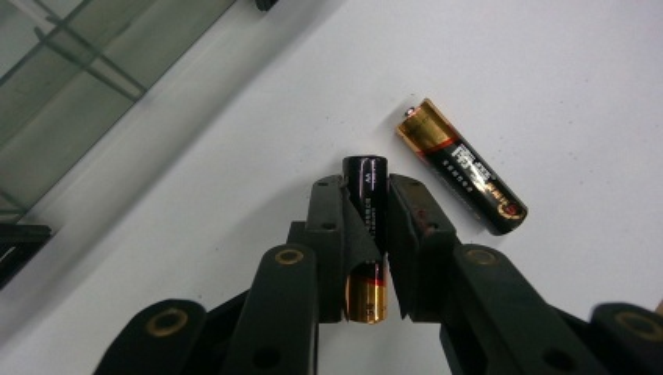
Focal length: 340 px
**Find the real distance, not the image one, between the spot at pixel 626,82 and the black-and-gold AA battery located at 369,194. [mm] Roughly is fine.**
~115 mm.

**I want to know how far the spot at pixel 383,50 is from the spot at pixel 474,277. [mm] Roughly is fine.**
~83 mm.

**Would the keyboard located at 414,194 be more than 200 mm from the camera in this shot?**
I'd need a view that shows the keyboard, and this one doesn't.

